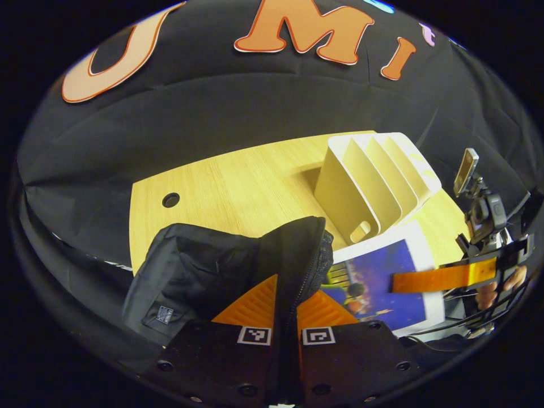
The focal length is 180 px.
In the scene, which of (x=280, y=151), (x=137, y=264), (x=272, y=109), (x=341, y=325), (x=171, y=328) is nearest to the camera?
(x=341, y=325)

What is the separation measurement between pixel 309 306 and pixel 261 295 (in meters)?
0.033

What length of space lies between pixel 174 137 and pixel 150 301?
1.528 ft

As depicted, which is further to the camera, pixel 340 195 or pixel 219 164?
pixel 219 164

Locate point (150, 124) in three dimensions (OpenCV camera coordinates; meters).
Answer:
(-0.318, -0.233, 0.350)

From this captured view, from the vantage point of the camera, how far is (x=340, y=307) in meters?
0.087

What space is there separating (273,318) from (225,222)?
0.378 metres

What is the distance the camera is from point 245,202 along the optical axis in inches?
18.92

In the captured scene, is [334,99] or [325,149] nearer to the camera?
[334,99]

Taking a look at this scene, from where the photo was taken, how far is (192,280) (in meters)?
0.303

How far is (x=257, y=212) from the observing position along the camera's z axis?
1.524 ft

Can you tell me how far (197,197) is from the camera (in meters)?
0.482

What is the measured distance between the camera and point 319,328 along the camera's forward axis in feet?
0.210

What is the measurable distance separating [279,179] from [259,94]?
29.4 centimetres

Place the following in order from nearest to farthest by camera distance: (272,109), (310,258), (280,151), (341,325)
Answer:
(341,325) < (310,258) < (272,109) < (280,151)

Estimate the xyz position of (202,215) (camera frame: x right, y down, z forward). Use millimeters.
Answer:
(-183, 32, 449)

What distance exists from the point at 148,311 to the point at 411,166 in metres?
0.745

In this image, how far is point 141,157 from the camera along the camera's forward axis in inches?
16.80

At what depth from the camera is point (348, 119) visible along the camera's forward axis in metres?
0.638

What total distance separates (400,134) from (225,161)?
1.950 feet

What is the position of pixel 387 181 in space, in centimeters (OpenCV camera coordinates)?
(31.3, -7.1, 41.9)

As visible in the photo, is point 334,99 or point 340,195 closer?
point 340,195

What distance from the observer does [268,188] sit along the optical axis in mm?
515
